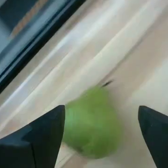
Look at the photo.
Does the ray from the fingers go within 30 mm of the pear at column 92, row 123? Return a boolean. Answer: False
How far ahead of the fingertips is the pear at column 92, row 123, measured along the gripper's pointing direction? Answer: 52 mm
